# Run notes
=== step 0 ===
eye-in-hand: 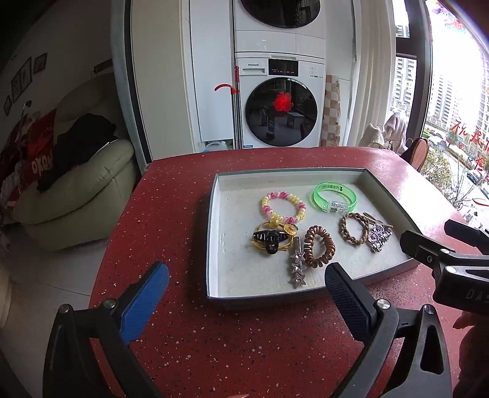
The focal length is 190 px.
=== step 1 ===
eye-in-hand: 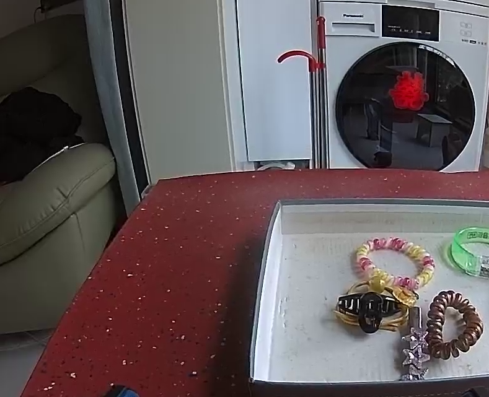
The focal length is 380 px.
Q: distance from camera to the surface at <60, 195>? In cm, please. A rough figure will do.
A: Maybe 81 cm.
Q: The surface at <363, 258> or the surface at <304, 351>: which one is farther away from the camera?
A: The farther one is the surface at <363, 258>.
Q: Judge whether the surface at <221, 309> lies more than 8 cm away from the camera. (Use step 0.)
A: Yep.
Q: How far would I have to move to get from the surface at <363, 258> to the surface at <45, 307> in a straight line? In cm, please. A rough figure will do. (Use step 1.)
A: That's roughly 90 cm.
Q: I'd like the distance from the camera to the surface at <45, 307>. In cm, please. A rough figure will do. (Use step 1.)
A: Roughly 89 cm.
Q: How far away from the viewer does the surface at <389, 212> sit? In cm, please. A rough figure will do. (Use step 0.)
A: Depth: 25 cm.
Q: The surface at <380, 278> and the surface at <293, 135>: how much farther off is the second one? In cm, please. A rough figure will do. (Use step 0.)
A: About 105 cm further away.
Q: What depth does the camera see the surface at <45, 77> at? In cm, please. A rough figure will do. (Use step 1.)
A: It's roughly 126 cm from the lens.
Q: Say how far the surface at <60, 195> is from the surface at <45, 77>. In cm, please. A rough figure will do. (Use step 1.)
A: Estimated: 72 cm.
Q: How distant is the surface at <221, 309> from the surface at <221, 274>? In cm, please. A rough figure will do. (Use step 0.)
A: About 4 cm apart.
